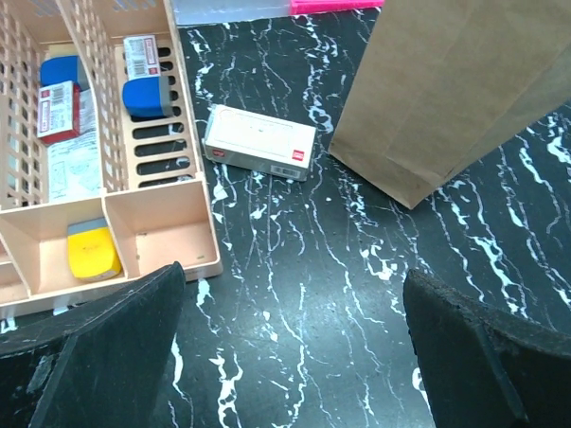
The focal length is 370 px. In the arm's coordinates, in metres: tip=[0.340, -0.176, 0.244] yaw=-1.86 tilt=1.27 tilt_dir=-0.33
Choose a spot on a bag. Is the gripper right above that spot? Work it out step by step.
Bag: at (457, 75)
Going straight down, the gripper lands at: (264, 340)
Gap right in the image ≈ 0.128 m
Gap up in the image ≈ 0.170 m
Image right, in the arm's axes = (cos(yaw), sin(yaw)) = (cos(-1.86), sin(-1.86)) = (-0.285, -0.958)
Image up, in the arm's axes = (-sin(yaw), cos(yaw)) = (0.958, -0.285)
Move = gap right * image right + gap up * image up = 0.128 * (-0.285, -0.958) + 0.170 * (0.958, -0.285) = (0.126, -0.171) m
Goal = tip + move = (0.340, -0.176) + (0.126, -0.171) = (0.466, -0.347) m
Distance to move = sqrt(0.126^2 + (-0.171)^2) = 0.212 m
Lined up (within 0.02 m)? 0.212 >= 0.02, so no
